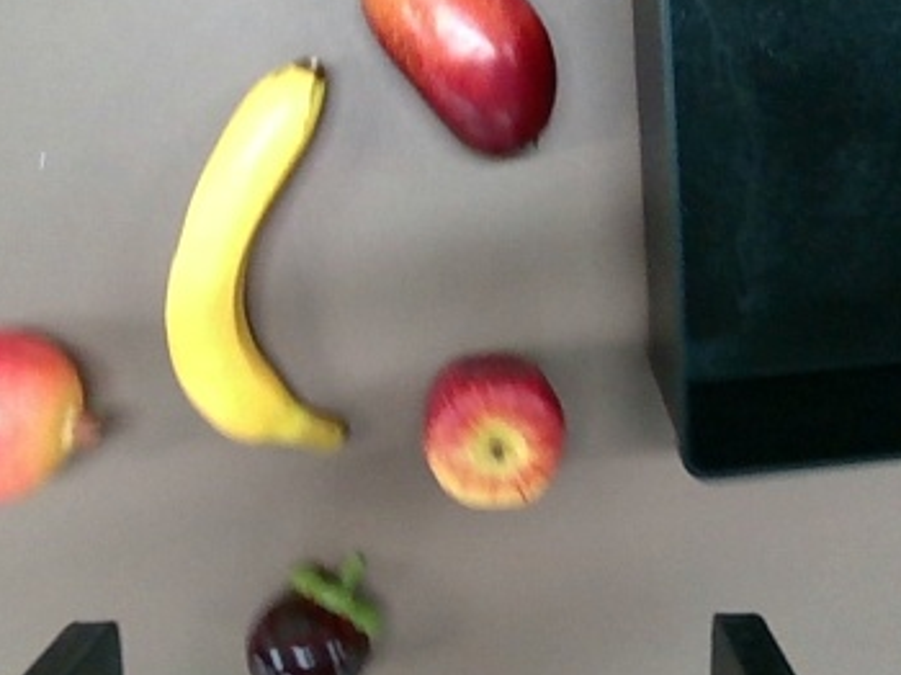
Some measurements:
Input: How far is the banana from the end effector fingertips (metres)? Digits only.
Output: 0.325
